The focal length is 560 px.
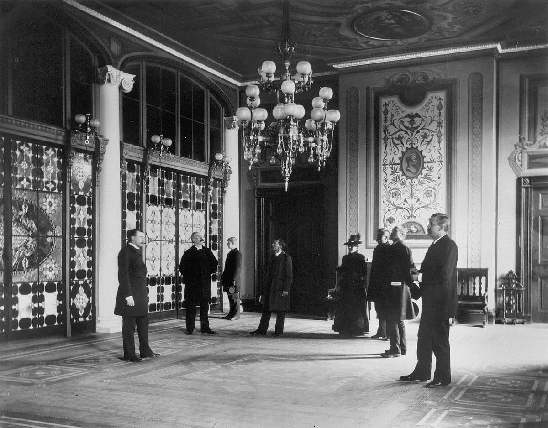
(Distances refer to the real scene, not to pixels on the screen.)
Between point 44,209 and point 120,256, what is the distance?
6.11 ft

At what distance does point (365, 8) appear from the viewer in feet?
25.1

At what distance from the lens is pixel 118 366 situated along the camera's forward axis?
5656 millimetres

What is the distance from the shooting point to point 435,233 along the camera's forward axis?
197 inches

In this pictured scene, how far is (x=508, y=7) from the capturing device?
7711 millimetres

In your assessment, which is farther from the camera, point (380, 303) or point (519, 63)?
point (519, 63)

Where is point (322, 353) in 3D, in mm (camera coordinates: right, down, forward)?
(558, 1616, 6473)

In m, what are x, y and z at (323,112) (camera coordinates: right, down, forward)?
(0.59, -1.21, 6.64)

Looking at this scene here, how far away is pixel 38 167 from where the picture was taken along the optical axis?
706cm

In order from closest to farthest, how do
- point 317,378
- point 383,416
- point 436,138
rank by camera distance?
point 383,416 < point 317,378 < point 436,138

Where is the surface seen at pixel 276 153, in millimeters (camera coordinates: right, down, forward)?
(25, -727, 6715)

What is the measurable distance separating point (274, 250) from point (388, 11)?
12.1ft

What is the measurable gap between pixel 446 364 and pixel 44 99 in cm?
573

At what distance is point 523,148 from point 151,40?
615 cm

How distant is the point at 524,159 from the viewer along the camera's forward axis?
901 centimetres

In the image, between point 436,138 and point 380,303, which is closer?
point 380,303

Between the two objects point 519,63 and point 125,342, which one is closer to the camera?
point 125,342

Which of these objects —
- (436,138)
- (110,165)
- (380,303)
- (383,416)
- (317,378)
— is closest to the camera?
(383,416)

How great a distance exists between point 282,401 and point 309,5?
5411 mm

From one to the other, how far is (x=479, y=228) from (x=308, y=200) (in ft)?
10.1

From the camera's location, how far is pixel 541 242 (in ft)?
29.3

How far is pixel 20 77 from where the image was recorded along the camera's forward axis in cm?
688

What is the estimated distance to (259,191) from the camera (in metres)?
10.9
